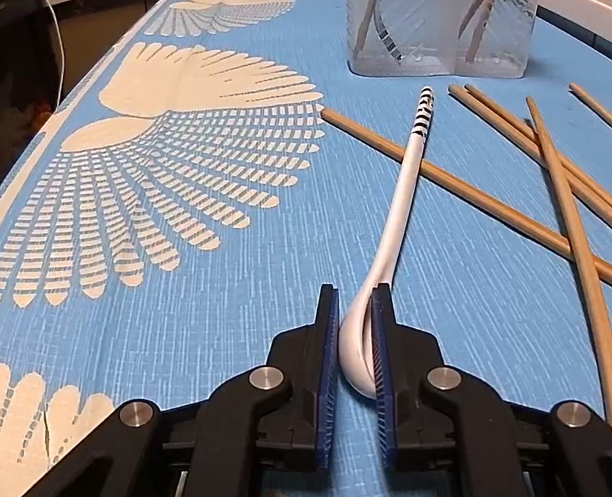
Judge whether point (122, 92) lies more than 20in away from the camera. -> No
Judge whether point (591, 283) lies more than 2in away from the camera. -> Yes
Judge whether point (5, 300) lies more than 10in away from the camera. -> No
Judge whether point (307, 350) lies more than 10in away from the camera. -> No
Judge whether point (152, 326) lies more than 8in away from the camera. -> No
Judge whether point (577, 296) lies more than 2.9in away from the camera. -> Yes
